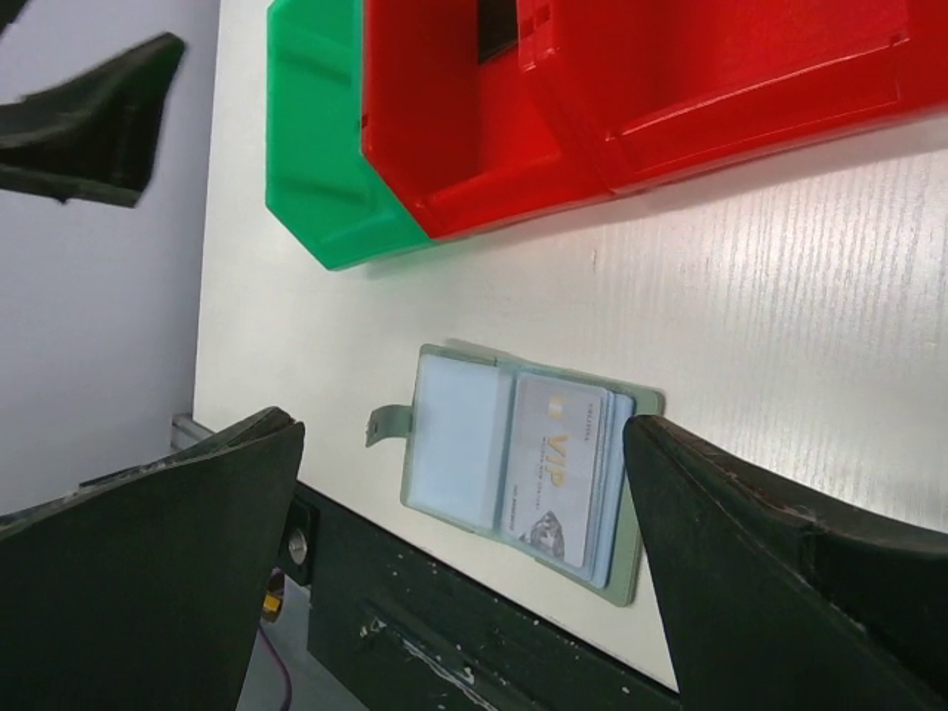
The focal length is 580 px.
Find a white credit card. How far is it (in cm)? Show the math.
Position in the image: (557, 414)
Opposite edges: (540, 553), (562, 381)
Size in the image = sqrt((562 - 540)^2 + (553 - 381)^2) = 173 px
True size: about 9.0 cm
Depth = focal length * true size / size in the image = 580 * 9.0 / 173 = 30.2 cm
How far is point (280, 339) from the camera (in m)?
0.546
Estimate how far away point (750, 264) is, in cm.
23.6
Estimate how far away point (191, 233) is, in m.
0.755
